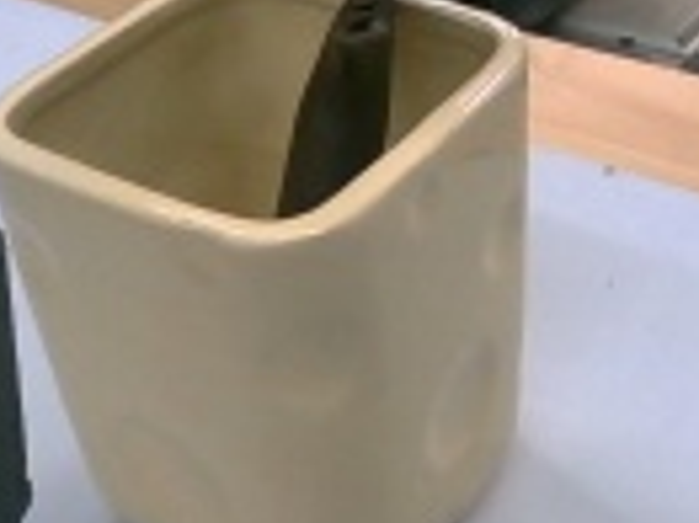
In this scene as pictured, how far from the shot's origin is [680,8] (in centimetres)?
182.0

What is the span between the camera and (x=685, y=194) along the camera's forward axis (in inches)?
14.41

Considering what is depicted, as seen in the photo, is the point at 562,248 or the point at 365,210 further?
the point at 562,248

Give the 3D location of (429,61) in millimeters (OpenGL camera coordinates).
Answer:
(16, 40, -235)

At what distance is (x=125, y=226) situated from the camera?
190 millimetres

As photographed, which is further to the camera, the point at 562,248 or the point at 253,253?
the point at 562,248

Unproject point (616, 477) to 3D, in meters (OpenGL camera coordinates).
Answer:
(0.064, -0.052, -0.280)

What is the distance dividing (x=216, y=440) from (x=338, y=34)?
7.9cm

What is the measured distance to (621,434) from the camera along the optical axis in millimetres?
291

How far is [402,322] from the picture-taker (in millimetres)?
203

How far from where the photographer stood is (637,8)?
6.002 ft

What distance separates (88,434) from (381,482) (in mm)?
67

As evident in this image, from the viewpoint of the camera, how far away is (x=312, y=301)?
18.7 centimetres

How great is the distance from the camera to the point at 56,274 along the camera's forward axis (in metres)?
0.211

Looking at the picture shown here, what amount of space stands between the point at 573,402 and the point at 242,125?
0.111 meters

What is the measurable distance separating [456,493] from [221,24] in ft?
0.375

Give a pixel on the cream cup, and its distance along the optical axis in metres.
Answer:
(264, 317), 0.187 metres
